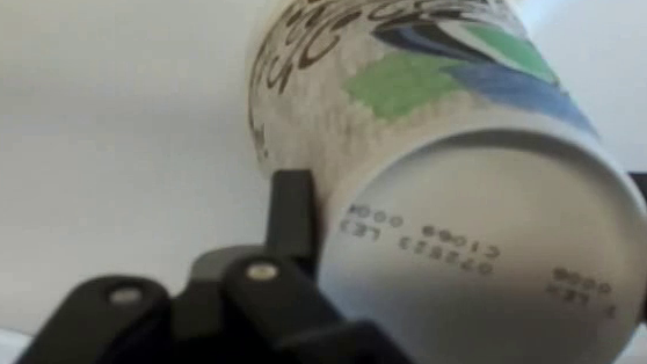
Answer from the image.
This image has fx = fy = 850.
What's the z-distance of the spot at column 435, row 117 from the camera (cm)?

14.4 cm

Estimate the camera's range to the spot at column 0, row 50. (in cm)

31.7 cm

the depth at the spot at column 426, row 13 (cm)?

18.6 cm

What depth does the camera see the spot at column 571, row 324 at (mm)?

157 mm

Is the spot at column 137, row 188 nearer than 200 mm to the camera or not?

No

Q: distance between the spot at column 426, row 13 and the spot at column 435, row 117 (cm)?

5.0 cm

